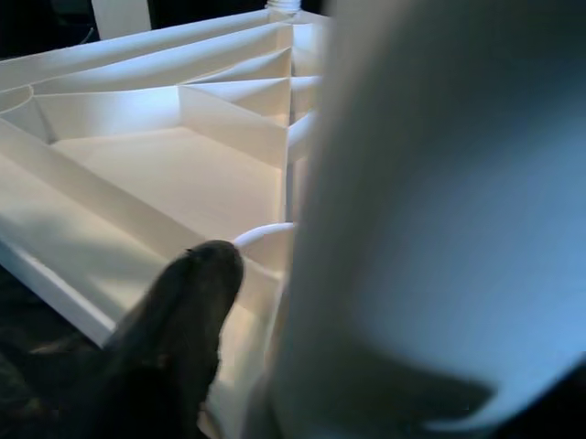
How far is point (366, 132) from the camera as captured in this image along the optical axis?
0.047 metres

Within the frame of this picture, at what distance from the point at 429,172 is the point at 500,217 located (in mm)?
12

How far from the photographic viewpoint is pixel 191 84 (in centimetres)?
25.3

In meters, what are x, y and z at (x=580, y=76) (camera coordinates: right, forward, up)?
(0.032, 0.040, 0.015)

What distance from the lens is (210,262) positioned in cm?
8.1

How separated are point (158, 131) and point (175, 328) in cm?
22.5

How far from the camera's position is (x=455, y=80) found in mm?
42

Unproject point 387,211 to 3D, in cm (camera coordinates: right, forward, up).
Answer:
(1.4, 5.2, 0.0)

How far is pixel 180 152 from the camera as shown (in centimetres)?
24.5

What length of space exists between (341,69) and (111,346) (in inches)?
2.14

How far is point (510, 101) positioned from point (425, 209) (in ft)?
0.054

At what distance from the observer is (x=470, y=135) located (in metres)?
0.045

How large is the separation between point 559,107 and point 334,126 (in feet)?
0.086

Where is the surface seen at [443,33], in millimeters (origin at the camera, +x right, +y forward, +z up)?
(16, 39, 19)

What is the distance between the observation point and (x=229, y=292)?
0.088 m

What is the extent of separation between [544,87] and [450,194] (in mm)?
16

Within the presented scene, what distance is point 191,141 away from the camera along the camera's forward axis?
258 mm

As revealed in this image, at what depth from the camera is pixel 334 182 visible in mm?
54
